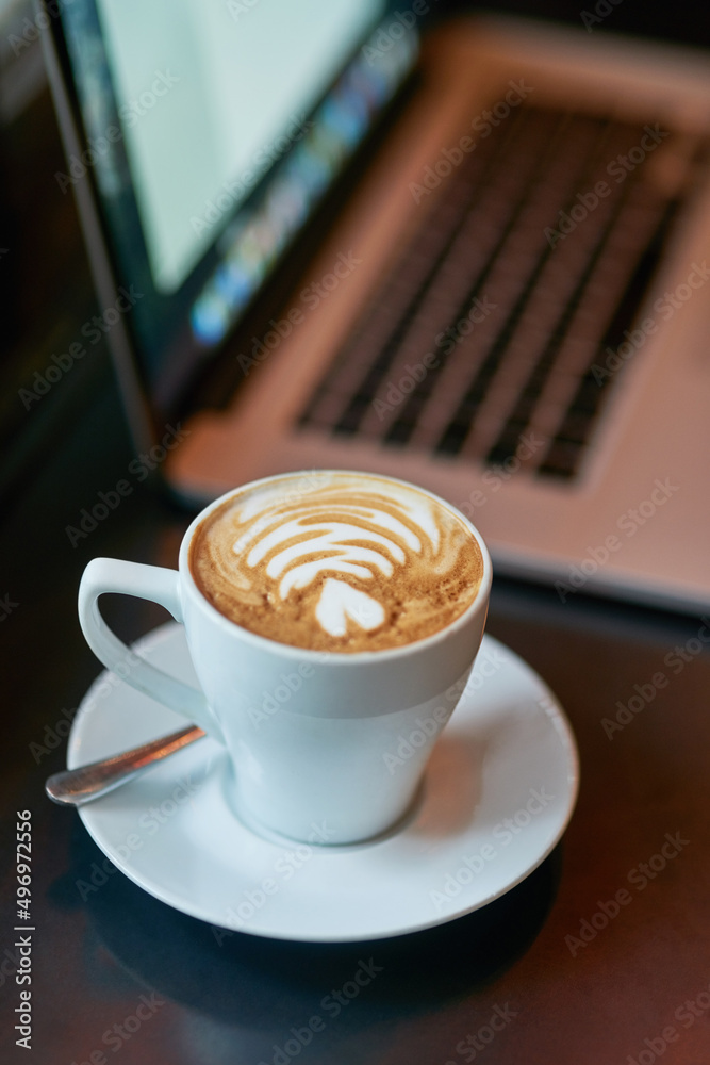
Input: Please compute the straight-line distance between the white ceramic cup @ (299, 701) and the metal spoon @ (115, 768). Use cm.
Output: 7.6 centimetres
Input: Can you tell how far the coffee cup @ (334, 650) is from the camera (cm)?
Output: 43.0 centimetres
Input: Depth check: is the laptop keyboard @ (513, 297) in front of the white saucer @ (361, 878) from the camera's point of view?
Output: No
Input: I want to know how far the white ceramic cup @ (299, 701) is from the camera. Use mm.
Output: 433 millimetres
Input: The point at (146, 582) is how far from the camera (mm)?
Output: 459 millimetres
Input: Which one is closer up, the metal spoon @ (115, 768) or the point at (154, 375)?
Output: The metal spoon @ (115, 768)
